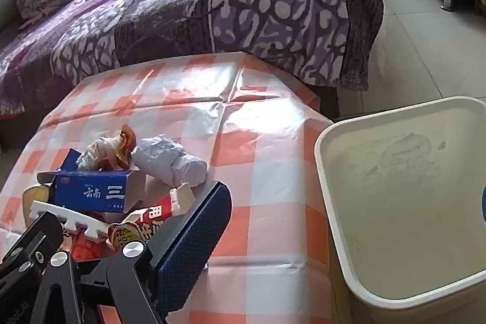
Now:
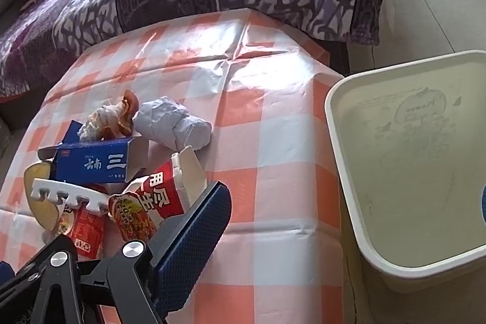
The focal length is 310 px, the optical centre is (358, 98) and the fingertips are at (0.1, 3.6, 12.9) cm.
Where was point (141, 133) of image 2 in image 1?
[139, 167]
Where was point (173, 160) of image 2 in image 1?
[172, 195]
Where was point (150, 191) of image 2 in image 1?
[149, 222]
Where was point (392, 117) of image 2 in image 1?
[378, 161]
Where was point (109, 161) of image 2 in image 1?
[108, 191]
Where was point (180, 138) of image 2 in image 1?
[177, 175]
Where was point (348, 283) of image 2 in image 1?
[336, 316]
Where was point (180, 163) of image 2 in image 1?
[178, 198]
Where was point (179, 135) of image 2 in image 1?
[177, 172]
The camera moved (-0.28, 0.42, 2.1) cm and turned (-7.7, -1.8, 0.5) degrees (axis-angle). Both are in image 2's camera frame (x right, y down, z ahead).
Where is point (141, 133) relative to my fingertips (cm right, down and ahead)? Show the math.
Same point in image 1: (139, 167)
Lens distortion: too large to triangulate
Depth by eye ≈ 26.1 cm
Right of the camera ≈ -22.5 cm
Down from the camera ≈ 3.5 cm
From the fingertips = (right, down, depth) - fingertips = (-22.5, 3.5, 26.1) - (0.1, 3.6, 12.9) = (-22.6, -0.1, 13.2) cm
Would the fingertips close on that exact spot? no
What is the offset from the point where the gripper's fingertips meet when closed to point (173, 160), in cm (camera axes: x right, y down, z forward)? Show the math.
Same point in image 1: (172, 195)
Lens distortion: too large to triangulate
Depth by eye ≈ 21.9 cm
Right of the camera ≈ -15.3 cm
Down from the camera ≈ 5.1 cm
From the fingertips = (right, down, depth) - fingertips = (-15.3, 5.1, 21.9) - (0.1, 3.6, 12.9) = (-15.4, 1.5, 9.0) cm
Would the fingertips close on that exact spot? no
